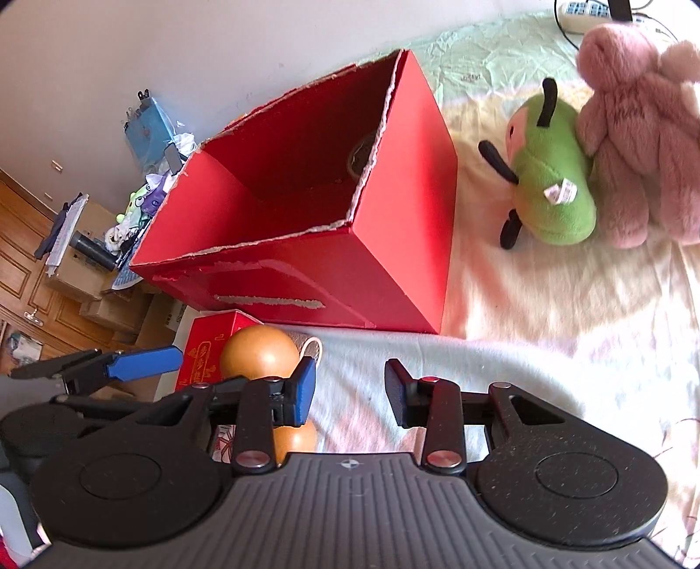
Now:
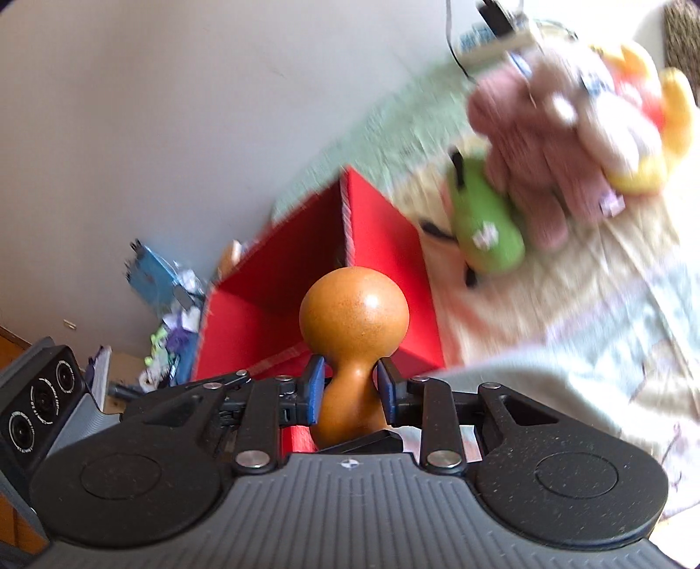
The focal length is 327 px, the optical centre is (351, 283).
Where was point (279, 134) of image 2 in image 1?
[335, 18]
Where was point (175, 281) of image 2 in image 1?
[171, 141]
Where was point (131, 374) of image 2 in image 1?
[99, 227]
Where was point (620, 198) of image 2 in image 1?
out of view
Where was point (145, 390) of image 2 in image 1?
[109, 247]
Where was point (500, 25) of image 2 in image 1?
[620, 10]
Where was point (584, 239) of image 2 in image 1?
[652, 255]
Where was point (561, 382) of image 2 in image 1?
[578, 409]
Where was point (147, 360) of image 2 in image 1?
[119, 217]
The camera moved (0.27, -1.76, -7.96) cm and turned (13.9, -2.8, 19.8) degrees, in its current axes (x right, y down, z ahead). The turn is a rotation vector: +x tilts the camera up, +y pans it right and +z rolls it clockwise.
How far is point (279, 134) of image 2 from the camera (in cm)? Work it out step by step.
Match in image 1: (335, 18)
Lens distortion: too large to triangulate
Estimated depth ≈ 70.7 cm
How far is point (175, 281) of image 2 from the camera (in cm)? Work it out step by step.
Match in image 1: (171, 141)
Lens distortion: too large to triangulate
Estimated depth ≈ 94.1 cm
